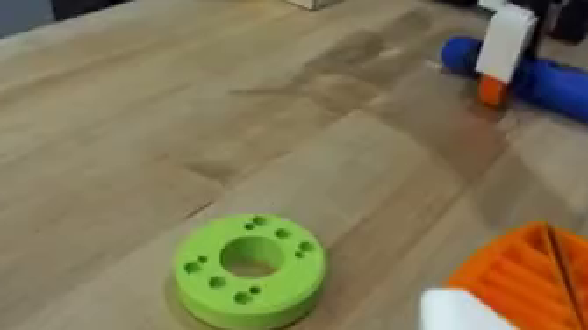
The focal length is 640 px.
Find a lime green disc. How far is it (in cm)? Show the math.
Pixel: (250, 260)
Edges: (174, 272), (325, 272)
Size in the image = 325 − 174 = 151 px
Actual size ≈ 8.6 cm
Depth = focal length × actual size / size in the image = 640 × 8.6 / 151 = 36.5 cm
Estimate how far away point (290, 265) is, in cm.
38.0
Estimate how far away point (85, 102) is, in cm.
53.3
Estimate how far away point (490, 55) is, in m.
0.571
